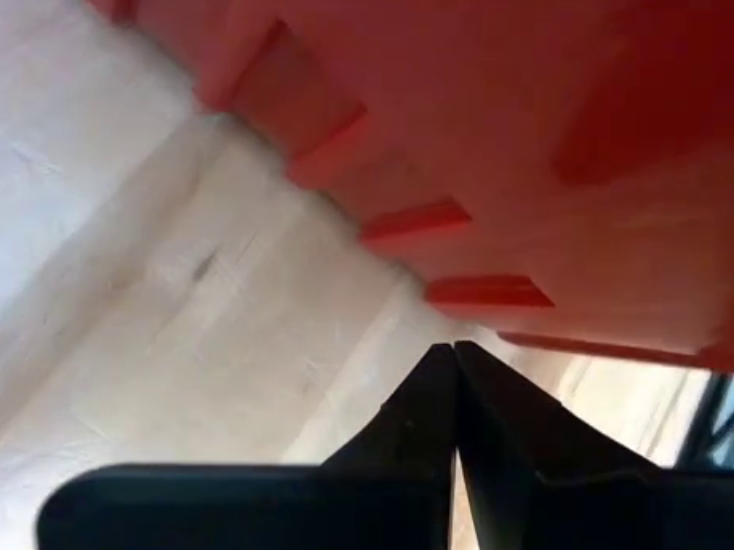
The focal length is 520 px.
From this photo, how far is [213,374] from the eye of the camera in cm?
16.1

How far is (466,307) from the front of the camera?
0.161 m

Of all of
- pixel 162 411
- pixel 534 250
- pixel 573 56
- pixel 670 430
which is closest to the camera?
pixel 573 56

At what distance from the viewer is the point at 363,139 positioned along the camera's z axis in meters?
0.117

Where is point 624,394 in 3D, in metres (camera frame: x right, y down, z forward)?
(0.124, 0.057, 0.239)

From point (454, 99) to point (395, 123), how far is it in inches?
0.77

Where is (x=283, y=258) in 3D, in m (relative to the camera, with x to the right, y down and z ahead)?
(-0.027, -0.005, 0.172)

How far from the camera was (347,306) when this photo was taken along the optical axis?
18.1cm

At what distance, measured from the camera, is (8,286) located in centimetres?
14.0

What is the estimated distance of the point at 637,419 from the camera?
0.795ft

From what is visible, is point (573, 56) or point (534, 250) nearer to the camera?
point (573, 56)

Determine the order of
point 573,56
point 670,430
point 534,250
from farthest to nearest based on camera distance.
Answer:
point 670,430 > point 534,250 > point 573,56

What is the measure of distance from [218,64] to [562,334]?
11.7cm

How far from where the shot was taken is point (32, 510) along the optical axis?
14.1 cm

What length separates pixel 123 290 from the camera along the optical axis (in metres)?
0.152

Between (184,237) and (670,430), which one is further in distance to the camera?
(670,430)

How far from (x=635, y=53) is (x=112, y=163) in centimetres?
13.8

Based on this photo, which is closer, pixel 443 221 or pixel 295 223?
pixel 443 221

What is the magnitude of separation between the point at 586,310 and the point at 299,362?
93 mm

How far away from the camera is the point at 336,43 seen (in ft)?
0.310

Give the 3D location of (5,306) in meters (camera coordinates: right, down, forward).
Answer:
(-0.092, 0.008, 0.140)

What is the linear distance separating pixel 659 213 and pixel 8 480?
0.163 meters

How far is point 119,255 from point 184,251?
17mm
